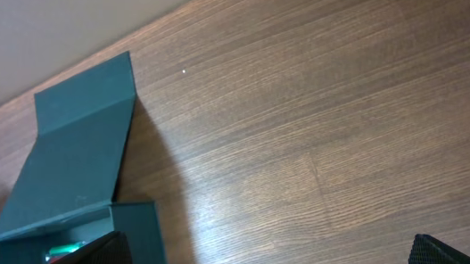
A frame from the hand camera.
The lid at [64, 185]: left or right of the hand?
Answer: Left.
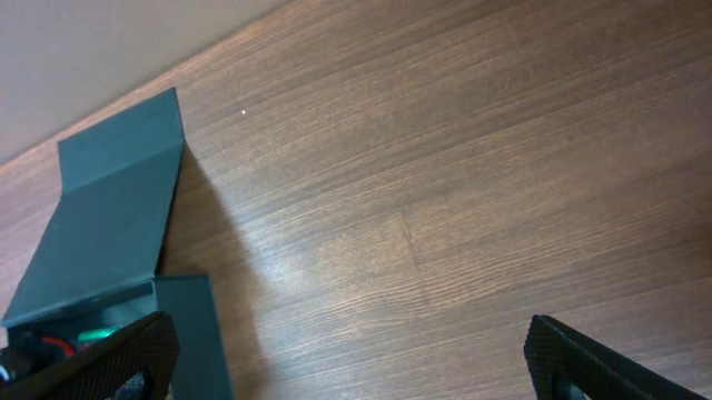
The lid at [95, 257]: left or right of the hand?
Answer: Left.
